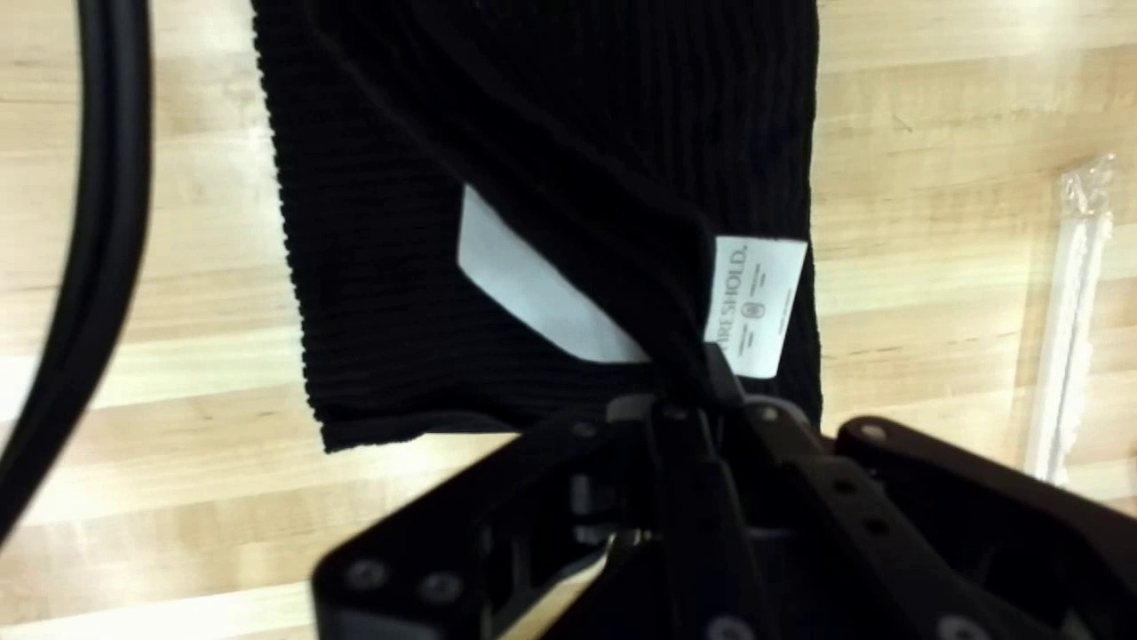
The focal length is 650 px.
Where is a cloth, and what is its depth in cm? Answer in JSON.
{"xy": [383, 293], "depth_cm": 24.3}
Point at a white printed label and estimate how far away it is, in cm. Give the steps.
Location: (756, 301)
Opposite edges: (710, 301), (790, 311)
Span in pixels = sqrt((790 - 710)^2 + (311 - 301)^2) = 81 px
Actual span: about 2.1 cm
Depth = focal length * actual span / span in pixels = 650 * 2.1 / 81 = 16.9 cm
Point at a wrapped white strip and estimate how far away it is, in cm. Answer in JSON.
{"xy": [1070, 330], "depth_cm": 30.8}
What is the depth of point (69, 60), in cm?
23.0
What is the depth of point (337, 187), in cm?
23.1
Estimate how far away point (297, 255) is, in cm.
23.9
